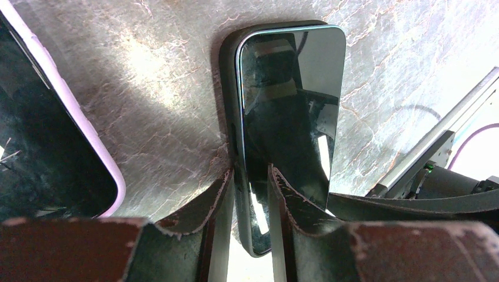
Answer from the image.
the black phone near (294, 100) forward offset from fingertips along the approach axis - 31 millimeters
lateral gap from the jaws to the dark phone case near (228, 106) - left by 11 millimeters
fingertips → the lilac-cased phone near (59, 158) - 91 millimeters
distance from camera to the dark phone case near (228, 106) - 132 millimeters
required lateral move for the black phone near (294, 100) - right
